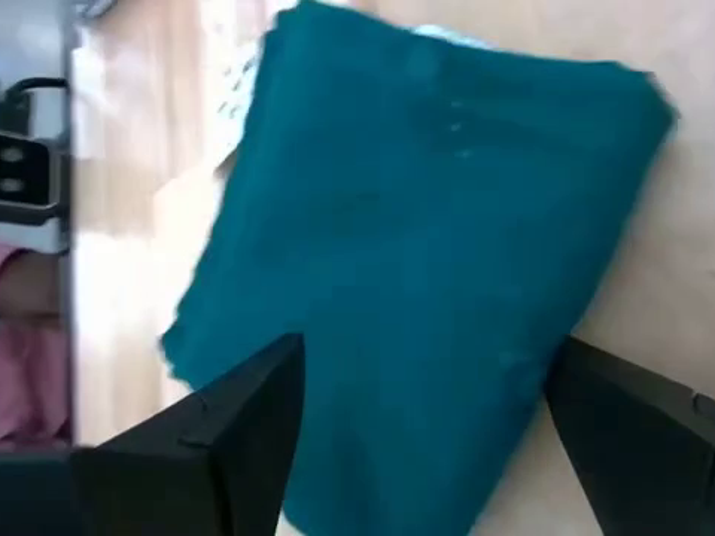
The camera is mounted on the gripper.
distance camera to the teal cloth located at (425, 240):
11.1 cm.
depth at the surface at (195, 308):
15.2 cm.
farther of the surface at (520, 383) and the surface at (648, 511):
The surface at (520, 383).
